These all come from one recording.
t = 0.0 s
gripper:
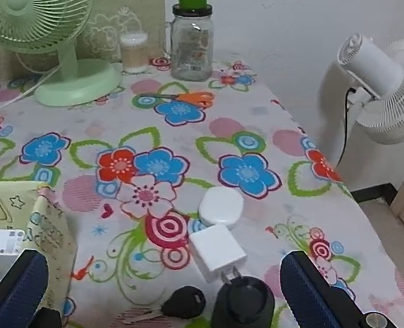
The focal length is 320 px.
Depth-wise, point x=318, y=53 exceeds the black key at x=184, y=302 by 51.3 centimeters.
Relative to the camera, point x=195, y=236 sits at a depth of 29.4 centimeters.
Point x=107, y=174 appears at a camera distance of 38.7 centimeters.
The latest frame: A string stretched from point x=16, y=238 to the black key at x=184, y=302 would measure 15.8 centimeters.
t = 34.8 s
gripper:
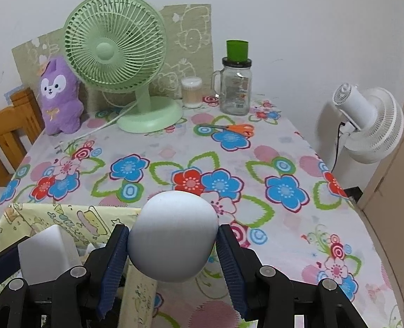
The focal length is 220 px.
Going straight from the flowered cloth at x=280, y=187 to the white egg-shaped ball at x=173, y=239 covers 28.7 centimeters.
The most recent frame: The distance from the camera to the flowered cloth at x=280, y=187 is 35.2 centimeters.
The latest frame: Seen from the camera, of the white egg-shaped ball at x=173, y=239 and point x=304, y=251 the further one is point x=304, y=251.
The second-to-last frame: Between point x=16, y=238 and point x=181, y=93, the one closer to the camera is point x=16, y=238.
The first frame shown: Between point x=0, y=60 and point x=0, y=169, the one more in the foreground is point x=0, y=169.
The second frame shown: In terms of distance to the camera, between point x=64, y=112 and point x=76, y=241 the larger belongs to point x=64, y=112.
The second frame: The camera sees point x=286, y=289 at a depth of 6.6 centimeters.
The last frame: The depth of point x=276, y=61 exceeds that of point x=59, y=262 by 50.7 centimeters.
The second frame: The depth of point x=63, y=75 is 44.6 centimeters.
